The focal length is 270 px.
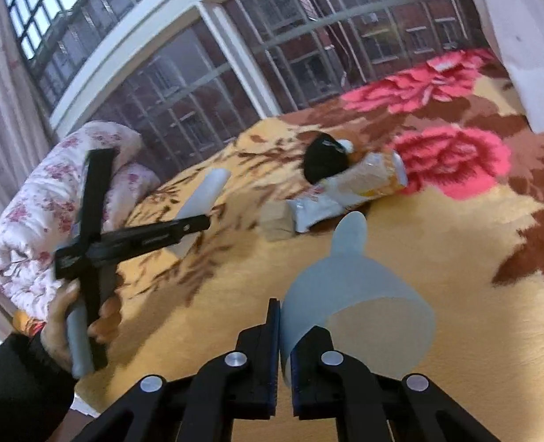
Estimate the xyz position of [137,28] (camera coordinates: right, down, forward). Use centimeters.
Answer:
(-36.1, -51.8, 52.2)

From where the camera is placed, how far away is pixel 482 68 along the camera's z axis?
1.270 feet

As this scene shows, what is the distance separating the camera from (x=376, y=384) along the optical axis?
0.202 ft

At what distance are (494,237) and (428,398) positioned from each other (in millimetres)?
179

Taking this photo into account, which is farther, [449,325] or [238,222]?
[238,222]

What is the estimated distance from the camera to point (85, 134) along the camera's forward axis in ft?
2.113

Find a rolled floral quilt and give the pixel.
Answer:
[49, 204]

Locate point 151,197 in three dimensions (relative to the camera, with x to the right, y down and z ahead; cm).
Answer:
(-35.5, -7.3, 74.5)

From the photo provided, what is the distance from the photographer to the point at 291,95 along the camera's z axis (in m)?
0.743

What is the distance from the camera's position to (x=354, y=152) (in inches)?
14.23

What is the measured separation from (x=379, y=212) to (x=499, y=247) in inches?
5.57

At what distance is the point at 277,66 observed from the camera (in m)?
0.702

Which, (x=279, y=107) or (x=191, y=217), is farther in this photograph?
(x=279, y=107)

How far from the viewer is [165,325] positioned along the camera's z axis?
10.73 inches

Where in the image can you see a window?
(239, 67)

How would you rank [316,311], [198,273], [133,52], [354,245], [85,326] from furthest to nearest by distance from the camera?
[133,52]
[198,273]
[85,326]
[354,245]
[316,311]

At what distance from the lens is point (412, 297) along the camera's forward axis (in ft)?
0.301

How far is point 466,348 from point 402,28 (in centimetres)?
76.7

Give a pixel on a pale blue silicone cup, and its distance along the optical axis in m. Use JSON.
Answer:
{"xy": [353, 288], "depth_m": 0.094}

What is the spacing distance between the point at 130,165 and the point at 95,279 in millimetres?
707
